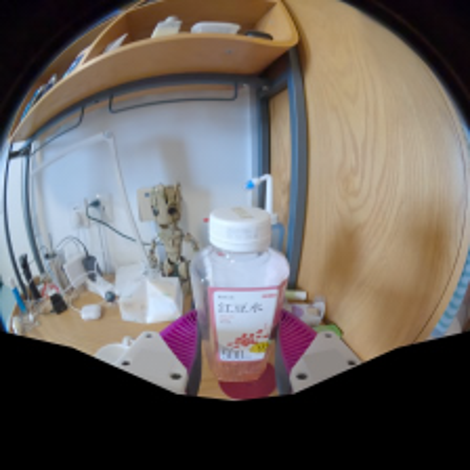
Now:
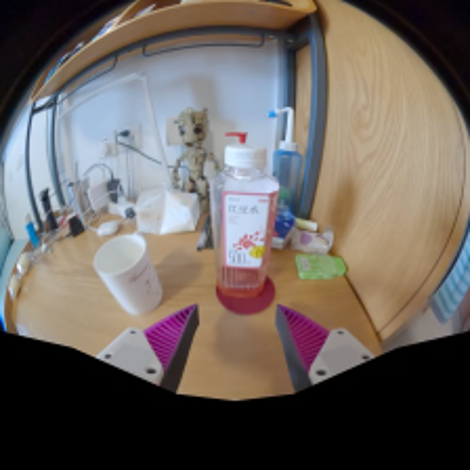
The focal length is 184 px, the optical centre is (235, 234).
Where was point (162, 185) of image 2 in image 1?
[139, 263]
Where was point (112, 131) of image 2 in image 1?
[82, 199]
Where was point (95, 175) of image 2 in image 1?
[70, 248]
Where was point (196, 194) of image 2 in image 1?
[176, 277]
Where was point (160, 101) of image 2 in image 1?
[129, 168]
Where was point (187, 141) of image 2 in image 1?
[162, 223]
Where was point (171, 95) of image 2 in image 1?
[140, 161]
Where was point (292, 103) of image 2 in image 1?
[267, 164]
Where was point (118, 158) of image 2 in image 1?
[91, 230]
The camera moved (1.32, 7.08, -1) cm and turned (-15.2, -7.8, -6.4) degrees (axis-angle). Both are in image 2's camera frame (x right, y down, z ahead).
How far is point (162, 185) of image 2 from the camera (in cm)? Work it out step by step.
Same point in image 1: (139, 263)
Lens distortion: too large to triangulate
Estimated depth ~ 52.7 cm
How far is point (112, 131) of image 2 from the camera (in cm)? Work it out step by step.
Same point in image 1: (82, 199)
Lens distortion: too large to triangulate
Estimated depth ~ 39.6 cm
